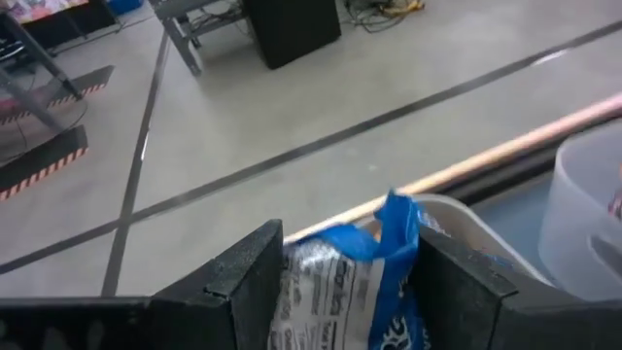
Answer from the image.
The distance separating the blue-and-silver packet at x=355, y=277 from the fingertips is 3cm.
